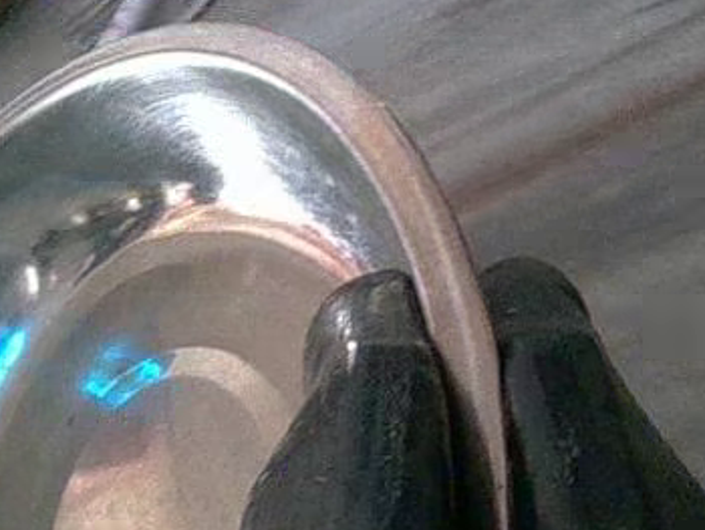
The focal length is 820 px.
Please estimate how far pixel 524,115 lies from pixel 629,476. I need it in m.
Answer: about 0.118 m
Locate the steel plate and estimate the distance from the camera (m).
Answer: 125,303, 0.168 m
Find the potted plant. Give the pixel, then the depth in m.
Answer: no potted plant in this image
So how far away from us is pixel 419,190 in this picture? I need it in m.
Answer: about 0.090 m
